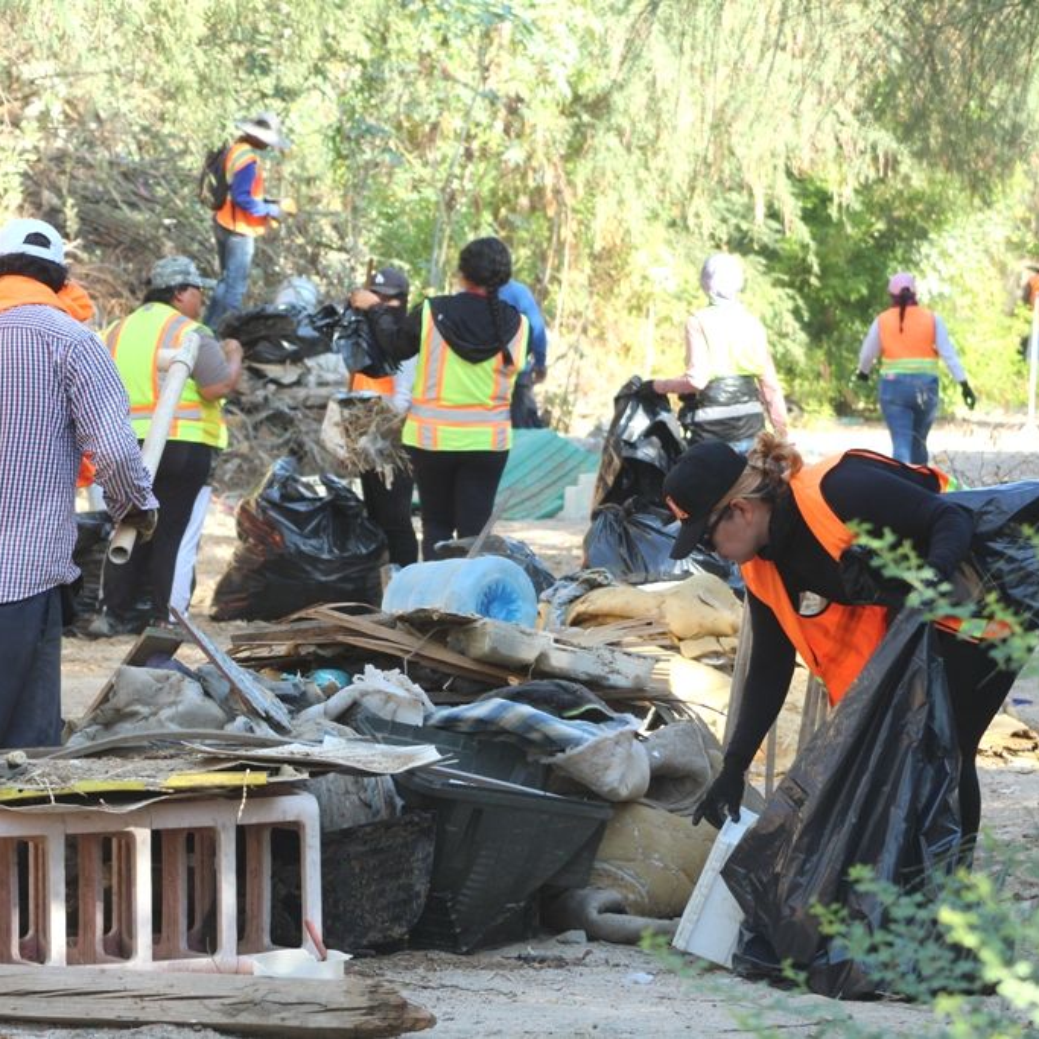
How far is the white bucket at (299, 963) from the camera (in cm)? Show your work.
Edges: (248, 960), (346, 964)
Real span ~ 20.5 cm
Span in the image = sqrt((346 - 248)**2 + (964 - 960)**2) = 98 px
Focal length ~ 3970 px
Distance = focal length * real span / span in the image = 3970 * 20.5 / 98 = 830.5 cm
